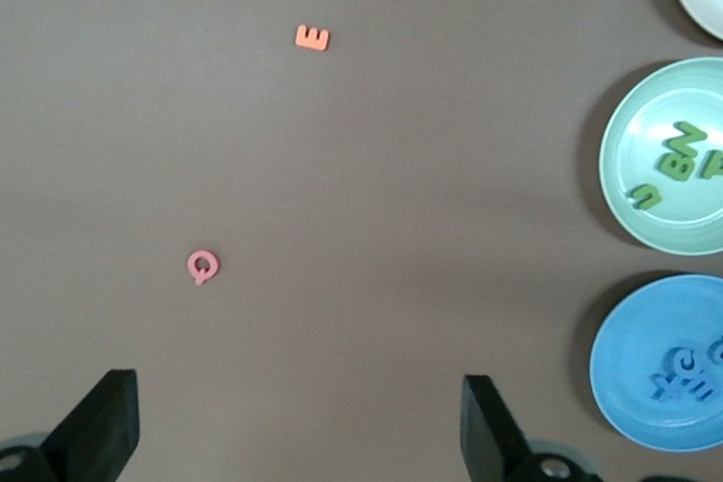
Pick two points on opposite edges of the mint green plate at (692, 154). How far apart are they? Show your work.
Physical span ≈ 19.9 cm
Opposite edges: (692, 59), (692, 255)
Span in pixels = 255 − 59 = 196 px
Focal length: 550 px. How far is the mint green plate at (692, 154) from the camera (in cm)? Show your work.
Depth = focal length × physical span ÷ span in pixels = 550 × 19.9 ÷ 196 = 55.8 cm
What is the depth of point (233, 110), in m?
0.583
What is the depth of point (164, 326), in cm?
61.9
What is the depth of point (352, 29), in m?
0.567
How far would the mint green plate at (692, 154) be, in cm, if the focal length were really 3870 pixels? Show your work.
Depth = focal length × physical span ÷ span in pixels = 3870 × 19.9 ÷ 196 = 392.9 cm
